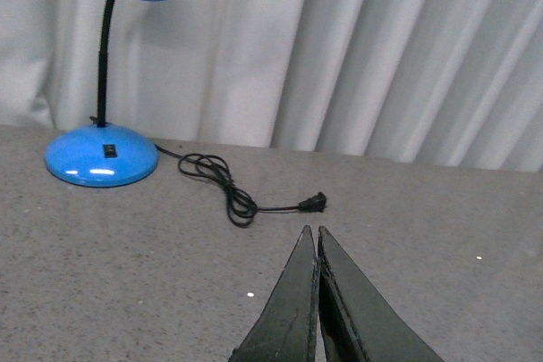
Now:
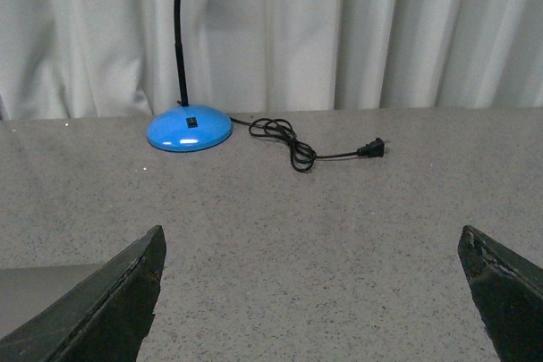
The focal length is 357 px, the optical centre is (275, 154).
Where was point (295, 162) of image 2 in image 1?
[233, 213]
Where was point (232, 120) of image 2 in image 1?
[157, 149]
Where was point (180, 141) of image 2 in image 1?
[90, 171]
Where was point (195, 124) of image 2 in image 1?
[114, 154]
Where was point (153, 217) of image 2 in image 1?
[48, 287]
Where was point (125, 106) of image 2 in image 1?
[17, 114]
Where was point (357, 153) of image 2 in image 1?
[298, 207]
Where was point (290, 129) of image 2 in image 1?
[226, 169]
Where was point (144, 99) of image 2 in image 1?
[45, 108]
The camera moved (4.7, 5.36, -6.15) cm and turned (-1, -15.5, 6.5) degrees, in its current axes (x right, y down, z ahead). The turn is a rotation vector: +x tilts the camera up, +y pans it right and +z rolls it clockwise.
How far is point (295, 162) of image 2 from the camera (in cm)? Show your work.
Same point in image 1: (233, 213)
Lens distortion: small
Without the rotation = (233, 213) rotated by (1, 15.5, -6.5) degrees = (337, 206)
Disparity in y = 206 - 162 = 44 px
Pixels from centre = 206 - 154 = 52 px
Depth = (focal length * move down - pixels from centre * move ahead) / disparity = (357 * 5.36 - 52 * (-6.15)) / 44 = (1913.52 - (-319.8)) / 44 = 2233.32 / 44 = 50.8 cm
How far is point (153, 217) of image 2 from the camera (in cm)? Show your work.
Same point in image 1: (48, 287)
Lens distortion: small
Without the rotation = (48, 287) rotated by (1, 15.5, -6.5) degrees = (180, 282)
Disparity in y = 282 - 217 = 65 px
Pixels from centre = 282 - 154 = 128 px
Depth = (focal length * move down - pixels from centre * move ahead) / disparity = (357 * 5.36 - 128 * (-6.15)) / 65 = (1913.52 - (-787.2)) / 65 = 2700.72 / 65 = 41.5 cm
